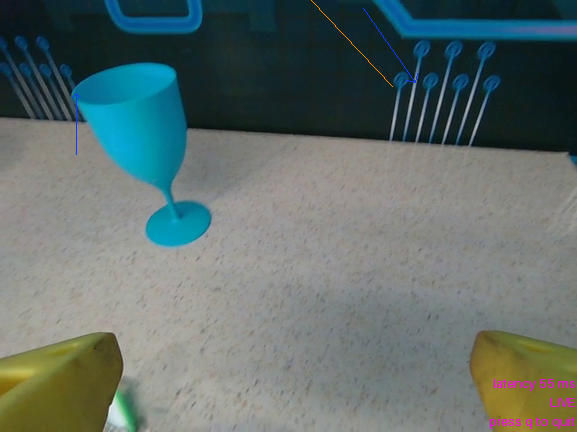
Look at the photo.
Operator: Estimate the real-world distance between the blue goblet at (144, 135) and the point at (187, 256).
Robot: roughly 5.4 in
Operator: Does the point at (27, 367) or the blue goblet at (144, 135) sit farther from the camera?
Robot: The blue goblet at (144, 135) is more distant.
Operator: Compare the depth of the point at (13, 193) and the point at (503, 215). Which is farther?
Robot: The point at (13, 193) is deeper.
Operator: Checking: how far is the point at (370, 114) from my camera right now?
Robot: The point at (370, 114) sits about 19.7 in away.
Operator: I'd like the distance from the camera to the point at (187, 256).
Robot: Approximately 14.6 in.
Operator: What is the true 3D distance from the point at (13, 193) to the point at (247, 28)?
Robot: Around 14.9 in.
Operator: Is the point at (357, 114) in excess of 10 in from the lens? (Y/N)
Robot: Y
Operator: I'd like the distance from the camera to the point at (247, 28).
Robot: The point at (247, 28) sits about 17.8 in away.
